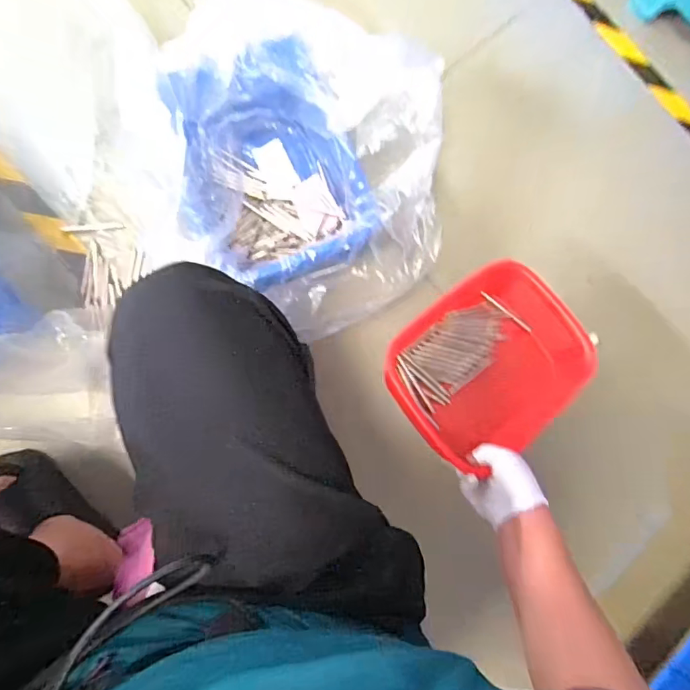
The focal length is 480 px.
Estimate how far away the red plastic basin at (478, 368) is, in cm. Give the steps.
Opposite edges: (417, 431), (564, 304)
Physical size ≈ 27.2 cm
Size in pixels = √((564 − 417)² + (431 − 304)²) = 194 px
Depth = focal length × physical size ÷ size in pixels = 480 × 27.2 ÷ 194 = 67.3 cm
